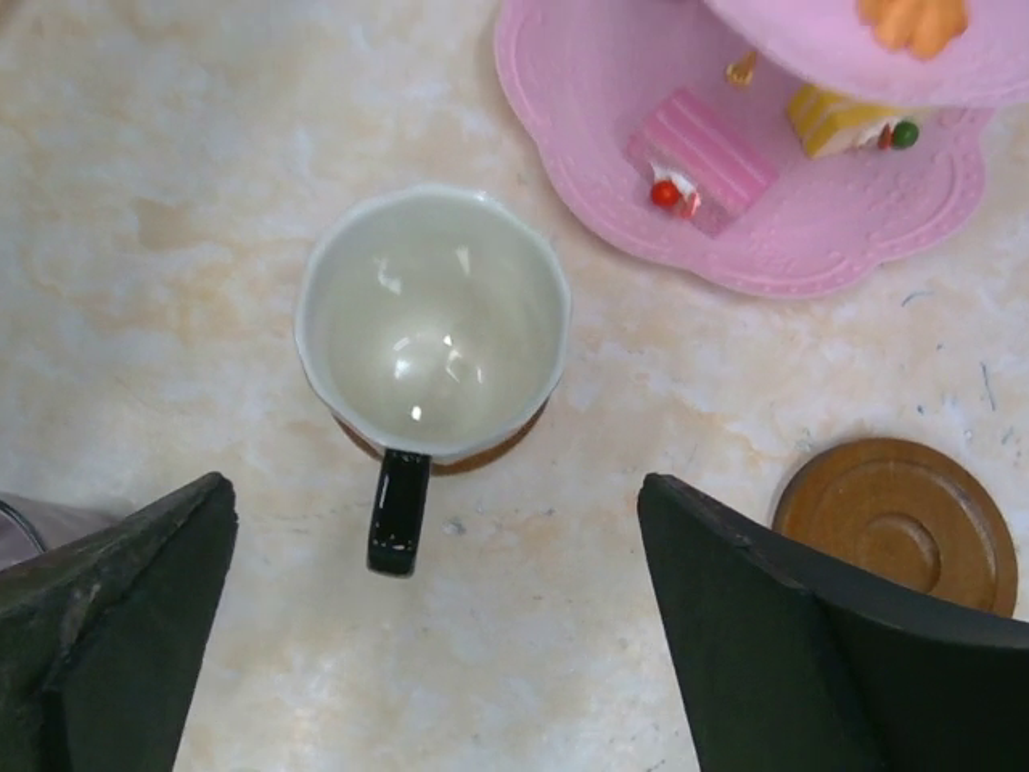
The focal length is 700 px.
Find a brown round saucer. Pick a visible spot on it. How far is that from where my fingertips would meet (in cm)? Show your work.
Where the fingertips would meet: pixel (441, 486), depth ≈ 14.9 cm
Brown round saucer: pixel (883, 505), depth ≈ 31.6 cm
Ahead = object depth - fingertip depth = 31.6 - 14.9 = 16.7 cm
Right of the fingertips ≈ 19.8 cm
Down from the fingertips ≈ 3.2 cm
Total distance = √(ahead² + right² + down²) = √(16.7² + 19.8² + 3.2²) = 26.1 cm
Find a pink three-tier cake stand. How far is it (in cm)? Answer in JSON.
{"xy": [598, 57], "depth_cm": 36.6}
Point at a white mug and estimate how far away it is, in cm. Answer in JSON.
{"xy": [433, 298], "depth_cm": 25.2}
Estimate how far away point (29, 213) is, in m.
0.34
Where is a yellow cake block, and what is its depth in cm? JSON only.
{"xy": [836, 124], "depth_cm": 33.4}
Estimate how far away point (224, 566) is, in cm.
14.3
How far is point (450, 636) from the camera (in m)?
0.30
